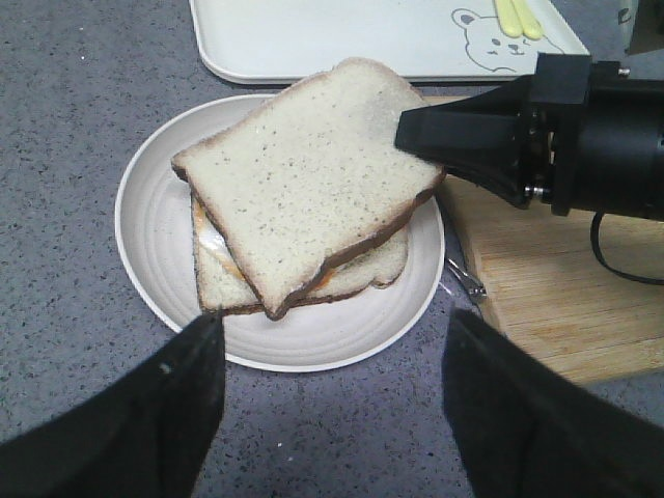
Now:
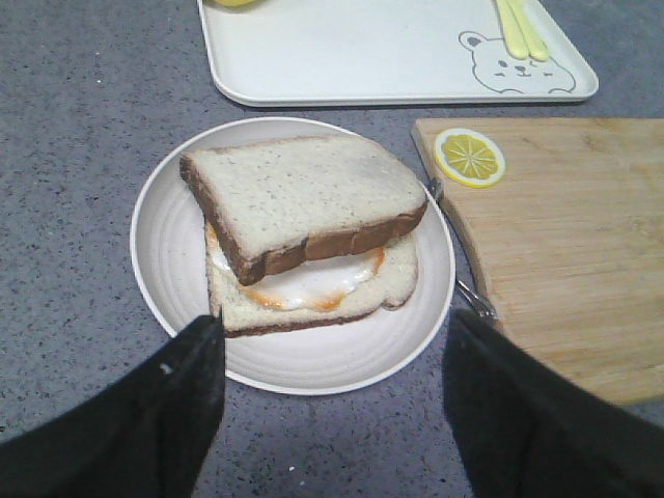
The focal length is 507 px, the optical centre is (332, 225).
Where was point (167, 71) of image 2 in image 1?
[152, 47]
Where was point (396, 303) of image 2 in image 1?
[386, 281]
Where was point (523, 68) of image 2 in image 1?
[516, 47]
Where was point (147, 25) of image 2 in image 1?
[132, 1]
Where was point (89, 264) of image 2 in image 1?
[73, 243]
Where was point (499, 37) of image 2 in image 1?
[493, 15]
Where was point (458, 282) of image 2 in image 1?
[447, 260]
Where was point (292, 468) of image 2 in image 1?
[280, 444]
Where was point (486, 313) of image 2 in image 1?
[475, 291]
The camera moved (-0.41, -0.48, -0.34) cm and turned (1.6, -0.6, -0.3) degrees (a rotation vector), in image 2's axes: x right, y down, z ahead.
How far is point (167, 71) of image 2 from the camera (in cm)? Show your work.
Same point in image 1: (152, 47)
Lens distortion: small
Corrected for the turn = (152, 47) rotated by (-1.6, 0.6, 0.3) degrees = (160, 62)
Disparity in y = 62 - 71 = -9 px, too small to triangulate
Depth by eye ≈ 40.9 cm
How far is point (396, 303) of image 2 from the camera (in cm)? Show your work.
Same point in image 1: (386, 281)
Lens distortion: small
Corrected for the turn = (386, 281) rotated by (-1.6, 0.6, 0.3) degrees = (391, 296)
Disparity in y = 296 - 303 = -7 px, too small to triangulate
Depth by eye ≈ 31.4 cm
